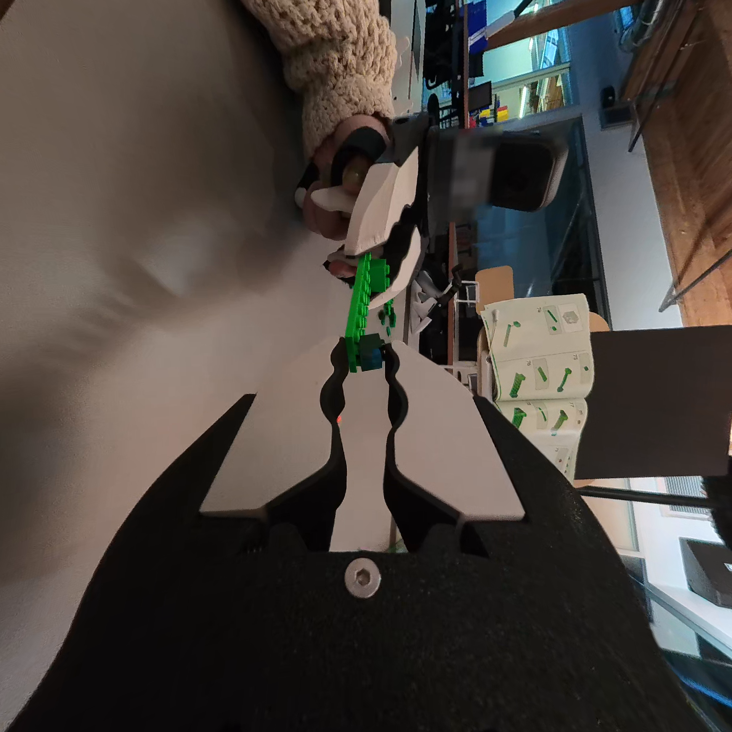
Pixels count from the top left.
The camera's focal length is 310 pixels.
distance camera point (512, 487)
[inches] 2.7 in
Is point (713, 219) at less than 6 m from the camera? yes
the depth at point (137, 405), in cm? 13.4 cm
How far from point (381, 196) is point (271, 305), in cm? 11.1 cm
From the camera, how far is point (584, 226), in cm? 426.4 cm
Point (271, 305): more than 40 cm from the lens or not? no
